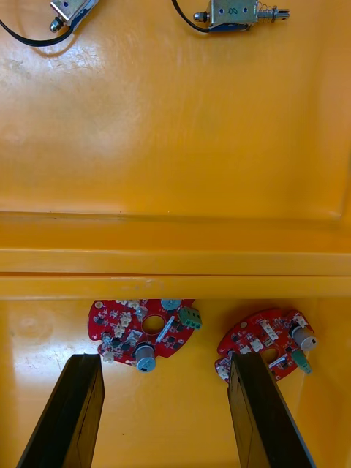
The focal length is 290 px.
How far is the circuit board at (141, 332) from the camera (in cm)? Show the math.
Real size ~ 8.8 cm
Edge pixels: (88, 332), (192, 332)
Size in pixels = 192 - 88 = 104 px
Depth = focal length * real size / size in pixels = 290 * 8.8 / 104 = 24.5 cm
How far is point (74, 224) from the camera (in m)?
0.204
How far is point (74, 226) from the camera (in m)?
0.198
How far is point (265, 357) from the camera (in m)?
0.262
